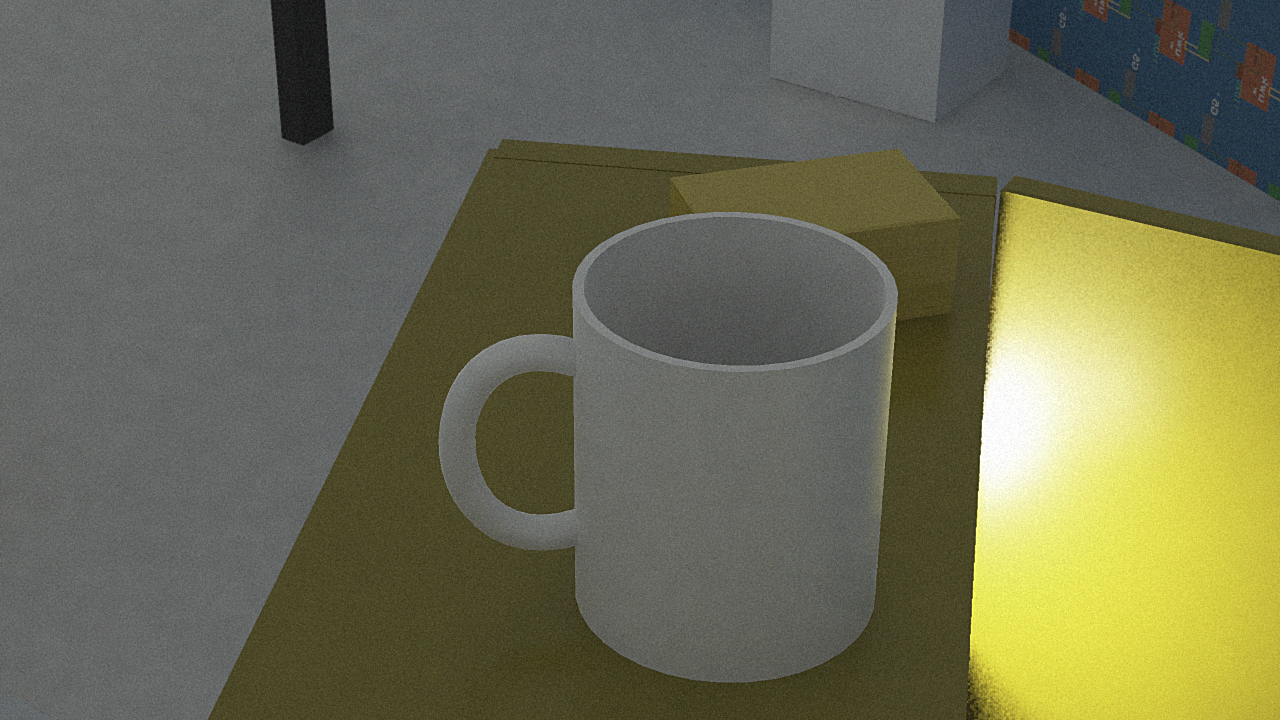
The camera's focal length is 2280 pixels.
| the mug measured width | 118 millimeters |
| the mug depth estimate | 578 millimeters |
